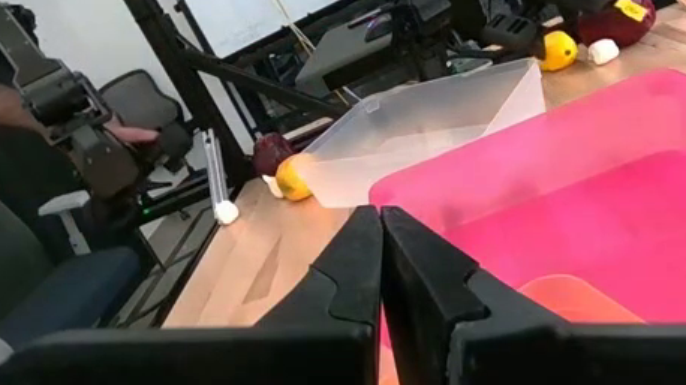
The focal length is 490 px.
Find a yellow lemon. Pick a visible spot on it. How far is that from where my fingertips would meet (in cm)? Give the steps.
Where the fingertips would meet: at (387, 227), depth ≈ 10.9 cm
Yellow lemon: at (559, 44), depth ≈ 61.8 cm
Ahead = object depth - fingertip depth = 61.8 - 10.9 = 50.9 cm
Right of the fingertips ≈ 26.8 cm
Down from the fingertips ≈ -14.6 cm
Distance = sqrt(ahead^2 + right^2 + down^2) = sqrt(50.9^2 + 26.8^2 + (-14.6)^2) = 59.3 cm
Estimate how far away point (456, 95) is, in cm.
61.0
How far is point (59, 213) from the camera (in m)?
1.973
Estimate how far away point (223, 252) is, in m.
0.615
